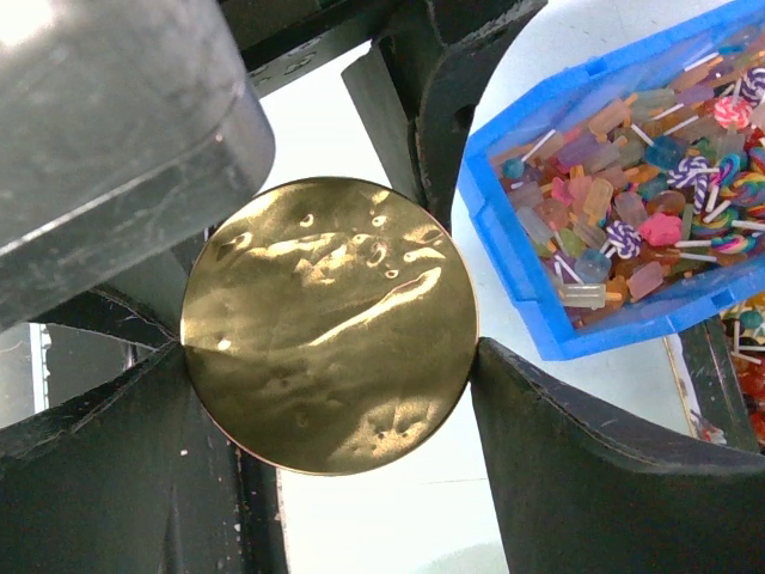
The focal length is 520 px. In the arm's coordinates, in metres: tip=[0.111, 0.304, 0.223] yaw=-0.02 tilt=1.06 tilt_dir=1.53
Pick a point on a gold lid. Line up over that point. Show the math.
Gold lid: at (329, 329)
Going straight down, the gripper lands at: (329, 349)
Offset right in the image ≈ 0.000 m
Offset up in the image ≈ 0.005 m
Image right, in the arm's axes = (cos(yaw), sin(yaw)) = (cos(-0.02), sin(-0.02)) = (1.000, -0.020)
Image up, in the arm's axes = (-sin(yaw), cos(yaw)) = (0.020, 1.000)
Move = offset right * image right + offset up * image up = 0.000 * (1.000, -0.020) + 0.005 * (0.020, 1.000) = (0.000, 0.005) m
Target = tip + move = (0.111, 0.304) + (0.000, 0.005) = (0.111, 0.309) m
Length of the move = sqrt(0.000^2 + 0.005^2) = 0.005 m
Lined up before the move (within 0.02 m)? 0.005 < 0.02, so yes
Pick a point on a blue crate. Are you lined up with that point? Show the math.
Blue crate: at (642, 66)
Going straight down, the gripper lands at: (329, 349)
Offset right in the image ≈ 0.189 m
Offset up in the image ≈ 0.171 m
Image right, in the arm's axes = (cos(yaw), sin(yaw)) = (cos(-0.02), sin(-0.02)) = (1.000, -0.020)
Image up, in the arm's axes = (-sin(yaw), cos(yaw)) = (0.020, 1.000)
Move = offset right * image right + offset up * image up = 0.189 * (1.000, -0.020) + 0.171 * (0.020, 1.000) = (0.192, 0.167) m
Target = tip + move = (0.111, 0.304) + (0.192, 0.167) = (0.303, 0.471) m
Length of the move = sqrt(0.192^2 + 0.167^2) = 0.254 m
Lined up (within 0.02 m)? 0.254 >= 0.02, so no
